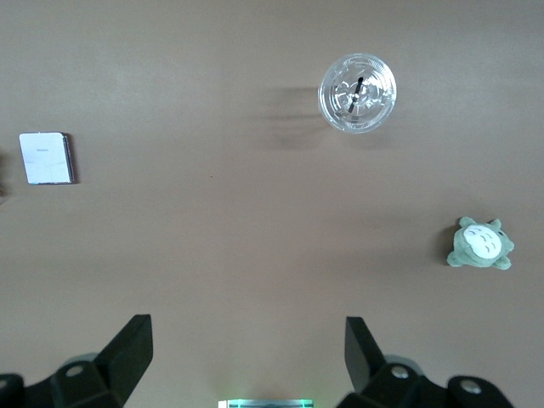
Tell me the distance between the camera and the spot at (28, 280). No need to be exact.
Answer: roughly 609 millimetres
Has the point at (47, 158) got more than 200 millimetres of space between it and the camera? Write 1 for yes and 0 for no.
Answer: 1
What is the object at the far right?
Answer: It is a small teal plush toy with a white patch that has dark markings.
What's the depth of the spot at (401, 311) in this frame? No need to be exact.
Answer: roughly 636 millimetres
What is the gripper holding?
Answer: The gripper isn't holding anything; its jaws are open and empty.
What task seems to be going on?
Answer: Possibly tabletop pick-and-place, but it's unclear
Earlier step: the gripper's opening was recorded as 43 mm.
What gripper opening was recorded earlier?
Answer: 43 mm
